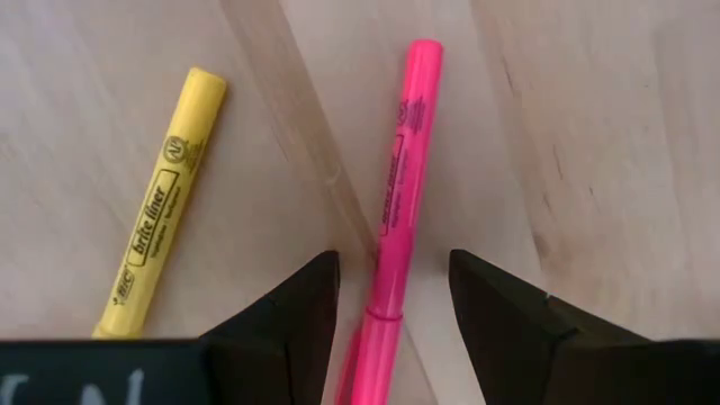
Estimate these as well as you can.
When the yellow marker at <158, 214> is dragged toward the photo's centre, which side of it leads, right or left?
right
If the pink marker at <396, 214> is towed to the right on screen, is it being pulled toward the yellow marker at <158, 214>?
no
